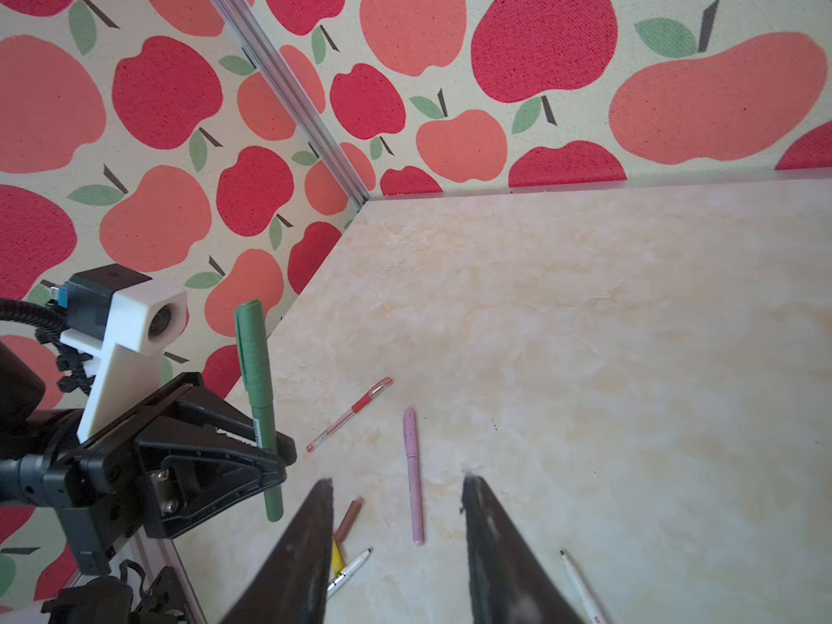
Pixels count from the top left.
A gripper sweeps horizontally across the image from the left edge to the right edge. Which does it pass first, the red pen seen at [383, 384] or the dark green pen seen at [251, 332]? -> the dark green pen
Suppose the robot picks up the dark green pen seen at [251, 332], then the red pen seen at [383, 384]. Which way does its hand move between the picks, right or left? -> right
